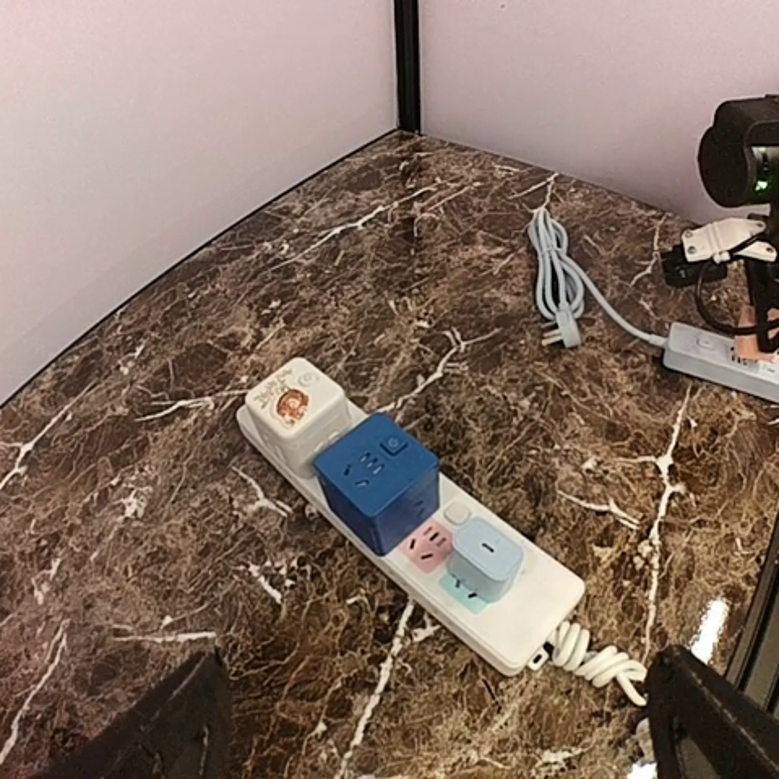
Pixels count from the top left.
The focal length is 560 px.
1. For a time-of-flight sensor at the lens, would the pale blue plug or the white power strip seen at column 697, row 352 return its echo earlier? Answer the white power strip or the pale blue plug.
the pale blue plug
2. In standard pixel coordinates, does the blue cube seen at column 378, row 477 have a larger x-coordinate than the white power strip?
no
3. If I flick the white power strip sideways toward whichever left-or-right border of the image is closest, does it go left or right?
right
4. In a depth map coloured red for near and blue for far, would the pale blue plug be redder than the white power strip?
yes
